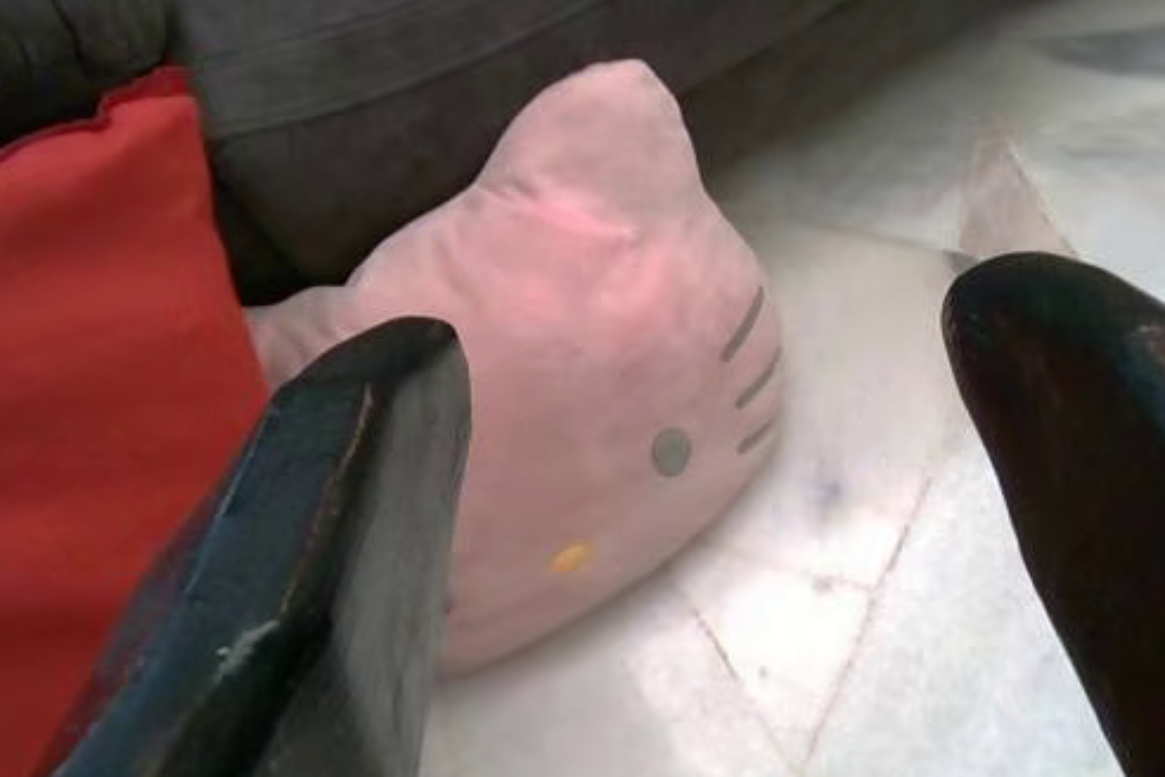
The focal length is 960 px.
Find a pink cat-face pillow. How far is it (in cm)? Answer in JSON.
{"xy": [571, 356], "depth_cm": 59.5}
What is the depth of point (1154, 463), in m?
0.067
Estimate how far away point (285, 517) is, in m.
0.063
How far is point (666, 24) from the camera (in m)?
0.614
